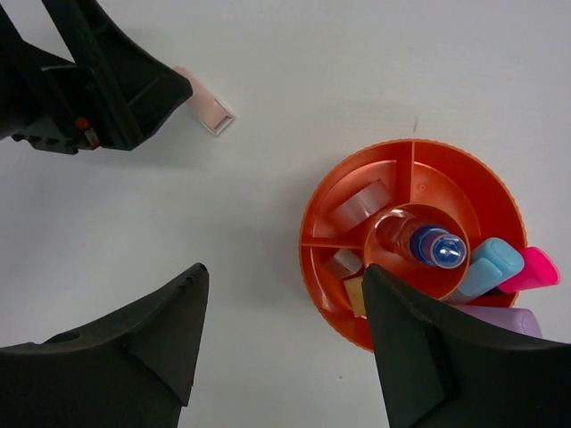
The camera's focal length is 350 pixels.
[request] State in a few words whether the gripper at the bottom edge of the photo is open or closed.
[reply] It is open.
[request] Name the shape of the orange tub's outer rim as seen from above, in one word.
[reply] Round
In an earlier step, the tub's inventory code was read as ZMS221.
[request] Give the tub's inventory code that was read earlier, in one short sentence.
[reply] The tub's inventory code is ZMS221.
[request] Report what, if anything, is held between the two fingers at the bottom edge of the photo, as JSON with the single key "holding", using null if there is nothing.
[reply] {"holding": null}
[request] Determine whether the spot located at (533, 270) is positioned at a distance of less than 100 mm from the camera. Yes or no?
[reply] no
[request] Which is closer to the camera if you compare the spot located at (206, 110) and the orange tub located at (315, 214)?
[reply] the orange tub
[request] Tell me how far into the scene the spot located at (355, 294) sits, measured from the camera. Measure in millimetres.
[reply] 286 mm
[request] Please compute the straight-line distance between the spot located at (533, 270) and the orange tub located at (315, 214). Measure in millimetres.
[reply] 138 mm
